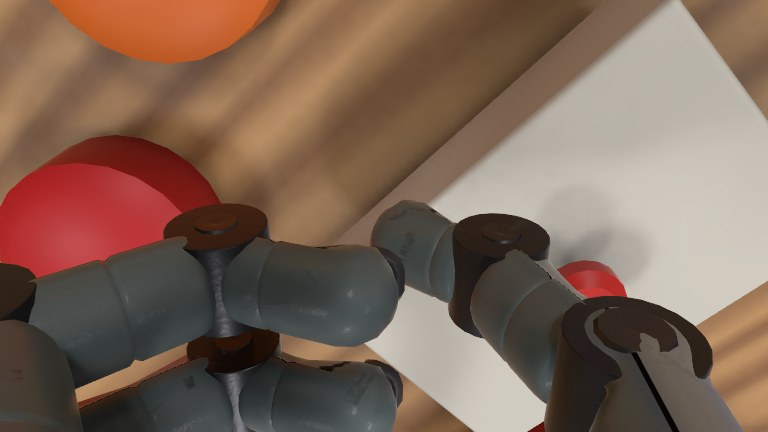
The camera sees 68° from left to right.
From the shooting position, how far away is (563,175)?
6.20 inches

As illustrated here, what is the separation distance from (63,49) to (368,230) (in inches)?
4.83

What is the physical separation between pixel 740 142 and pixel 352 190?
0.13 meters

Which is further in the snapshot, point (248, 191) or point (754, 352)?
point (754, 352)

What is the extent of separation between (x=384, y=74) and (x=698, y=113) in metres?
0.10

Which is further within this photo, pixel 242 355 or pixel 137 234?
pixel 137 234

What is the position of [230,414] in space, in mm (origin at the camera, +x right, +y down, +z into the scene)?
(-25, 33, 95)

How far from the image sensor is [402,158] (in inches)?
8.37

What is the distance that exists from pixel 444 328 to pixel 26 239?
141 millimetres

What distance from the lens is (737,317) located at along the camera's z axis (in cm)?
24.1

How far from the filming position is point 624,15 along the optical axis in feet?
0.49

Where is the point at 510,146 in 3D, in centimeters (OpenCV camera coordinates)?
(3.4, -1.9, 15.4)

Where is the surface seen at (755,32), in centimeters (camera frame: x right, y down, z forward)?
(12.3, -6.1, 18.9)

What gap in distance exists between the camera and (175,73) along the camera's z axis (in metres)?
0.20

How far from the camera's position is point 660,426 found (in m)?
0.07

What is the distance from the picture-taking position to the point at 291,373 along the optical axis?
9.4 cm

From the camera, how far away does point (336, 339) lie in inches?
3.24

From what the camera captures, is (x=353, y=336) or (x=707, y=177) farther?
(x=707, y=177)

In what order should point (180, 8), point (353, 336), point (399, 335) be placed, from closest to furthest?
1. point (353, 336)
2. point (180, 8)
3. point (399, 335)

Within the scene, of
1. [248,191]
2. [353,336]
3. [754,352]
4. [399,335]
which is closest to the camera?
[353,336]

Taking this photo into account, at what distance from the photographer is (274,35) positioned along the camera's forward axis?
0.19 metres

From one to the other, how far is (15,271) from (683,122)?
5.93 inches

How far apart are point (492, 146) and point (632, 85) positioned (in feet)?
0.12
